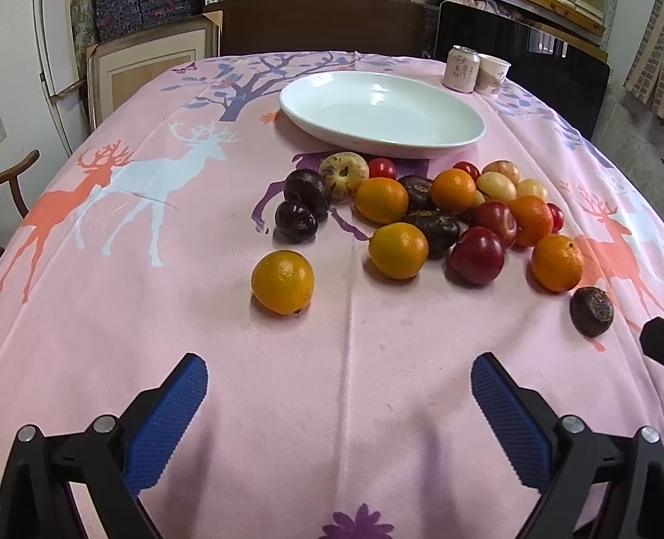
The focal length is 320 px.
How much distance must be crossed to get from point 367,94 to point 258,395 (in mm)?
436

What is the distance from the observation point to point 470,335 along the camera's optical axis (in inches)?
7.40

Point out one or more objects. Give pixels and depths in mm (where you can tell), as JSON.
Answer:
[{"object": "white oval dish", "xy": [463, 132]}, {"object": "pink deer-print tablecloth", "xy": [218, 330], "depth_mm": 181}]

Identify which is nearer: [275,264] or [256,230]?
[275,264]

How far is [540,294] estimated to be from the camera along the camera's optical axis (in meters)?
0.211

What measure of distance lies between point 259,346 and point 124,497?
13.7cm

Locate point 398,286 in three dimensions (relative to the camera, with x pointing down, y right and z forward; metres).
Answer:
(0.011, 0.044, 0.213)

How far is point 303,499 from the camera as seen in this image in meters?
0.120

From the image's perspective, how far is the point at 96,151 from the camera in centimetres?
30.6

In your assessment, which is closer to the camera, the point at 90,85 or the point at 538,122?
the point at 538,122

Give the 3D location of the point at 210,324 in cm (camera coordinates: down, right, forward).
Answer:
(3.3, -7.4, 18.3)

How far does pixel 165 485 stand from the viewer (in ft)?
0.379

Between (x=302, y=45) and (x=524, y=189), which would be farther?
(x=302, y=45)

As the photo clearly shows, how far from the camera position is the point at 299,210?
221 millimetres

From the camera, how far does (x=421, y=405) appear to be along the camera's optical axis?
0.157m

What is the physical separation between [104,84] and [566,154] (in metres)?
1.605

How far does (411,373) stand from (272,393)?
0.077 m

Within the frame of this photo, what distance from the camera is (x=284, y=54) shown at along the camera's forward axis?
1.986ft
